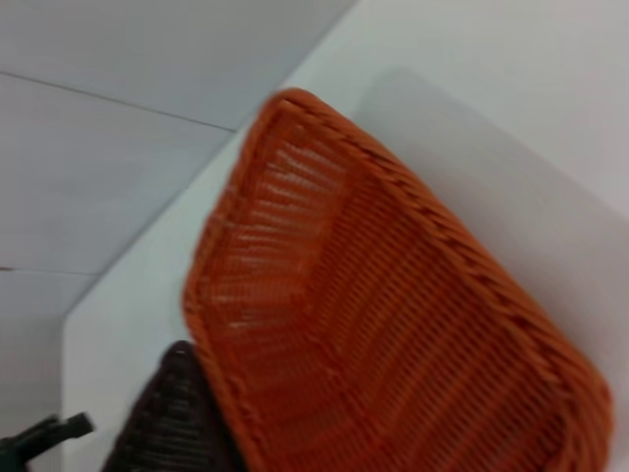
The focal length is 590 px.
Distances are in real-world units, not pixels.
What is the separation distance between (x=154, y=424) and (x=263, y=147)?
0.270 meters

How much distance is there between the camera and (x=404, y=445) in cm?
40.7

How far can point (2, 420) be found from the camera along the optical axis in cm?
117.4

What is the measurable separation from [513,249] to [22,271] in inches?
25.28

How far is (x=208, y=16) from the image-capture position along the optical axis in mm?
472

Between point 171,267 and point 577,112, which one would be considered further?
point 171,267

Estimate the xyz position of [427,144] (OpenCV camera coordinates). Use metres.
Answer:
(0.077, -0.068, 0.433)

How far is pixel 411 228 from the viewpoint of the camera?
418mm

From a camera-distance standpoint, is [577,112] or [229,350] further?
[229,350]

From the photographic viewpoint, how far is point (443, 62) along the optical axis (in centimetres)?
43.1

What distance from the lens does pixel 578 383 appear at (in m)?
0.271

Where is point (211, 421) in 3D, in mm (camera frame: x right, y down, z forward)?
(-79, 133, 432)

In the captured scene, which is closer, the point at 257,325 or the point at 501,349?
the point at 501,349

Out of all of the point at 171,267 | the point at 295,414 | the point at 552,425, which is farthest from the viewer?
the point at 171,267

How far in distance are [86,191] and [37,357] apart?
48.7 centimetres

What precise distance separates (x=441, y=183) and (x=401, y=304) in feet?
0.295

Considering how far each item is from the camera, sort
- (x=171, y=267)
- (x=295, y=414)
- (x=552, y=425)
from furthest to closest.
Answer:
1. (x=171, y=267)
2. (x=295, y=414)
3. (x=552, y=425)

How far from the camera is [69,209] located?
676mm

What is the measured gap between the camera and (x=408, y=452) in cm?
40.4

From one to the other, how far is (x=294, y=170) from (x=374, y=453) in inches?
8.32

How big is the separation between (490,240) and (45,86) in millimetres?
382

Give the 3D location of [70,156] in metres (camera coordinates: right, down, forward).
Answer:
(-0.248, -0.080, 0.594)

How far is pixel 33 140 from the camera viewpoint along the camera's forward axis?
0.557 meters
